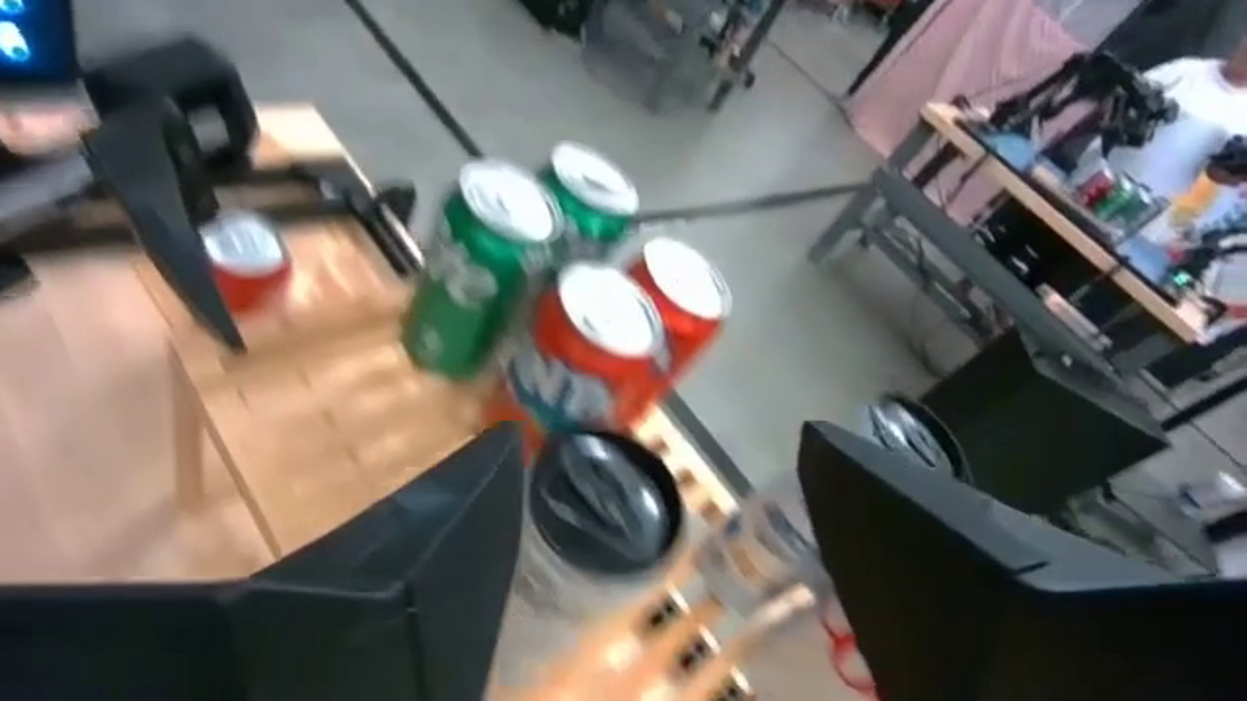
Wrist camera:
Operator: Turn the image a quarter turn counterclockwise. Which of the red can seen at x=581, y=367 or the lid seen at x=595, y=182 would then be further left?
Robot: The lid.
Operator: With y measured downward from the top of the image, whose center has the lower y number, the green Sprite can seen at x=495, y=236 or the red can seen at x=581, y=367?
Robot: The green Sprite can.
